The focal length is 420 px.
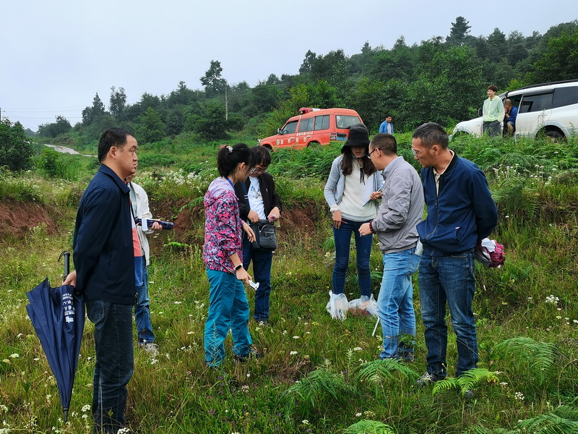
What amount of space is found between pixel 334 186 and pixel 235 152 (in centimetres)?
176

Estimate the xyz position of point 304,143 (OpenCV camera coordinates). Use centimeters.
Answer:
(62, -291, 1669)

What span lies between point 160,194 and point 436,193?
6.62 metres

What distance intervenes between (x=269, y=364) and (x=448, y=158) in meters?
2.23

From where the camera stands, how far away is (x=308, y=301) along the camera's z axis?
17.5 feet

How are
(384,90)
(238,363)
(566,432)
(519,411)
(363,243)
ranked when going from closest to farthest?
(566,432)
(519,411)
(238,363)
(363,243)
(384,90)

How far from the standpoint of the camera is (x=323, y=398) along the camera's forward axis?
2971 millimetres

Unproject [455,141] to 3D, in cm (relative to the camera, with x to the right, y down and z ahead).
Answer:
(386, -175, 973)

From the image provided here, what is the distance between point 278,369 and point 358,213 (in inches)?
77.4

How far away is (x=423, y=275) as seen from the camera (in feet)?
10.7

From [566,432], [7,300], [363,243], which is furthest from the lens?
[7,300]

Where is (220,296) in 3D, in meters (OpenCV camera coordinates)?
(-0.57, 0.66, 3.49)

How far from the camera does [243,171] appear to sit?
3.53m

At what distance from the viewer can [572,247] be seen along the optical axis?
5594 millimetres

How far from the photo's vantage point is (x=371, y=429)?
2.30 meters

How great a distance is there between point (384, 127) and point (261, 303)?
46.8 feet

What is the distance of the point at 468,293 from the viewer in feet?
9.93

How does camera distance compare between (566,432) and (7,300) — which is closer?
(566,432)

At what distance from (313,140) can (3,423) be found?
14.6 metres

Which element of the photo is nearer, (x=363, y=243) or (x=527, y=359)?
(x=527, y=359)

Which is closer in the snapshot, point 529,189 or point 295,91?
point 529,189

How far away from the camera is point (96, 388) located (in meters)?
2.79

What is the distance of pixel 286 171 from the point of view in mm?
10602
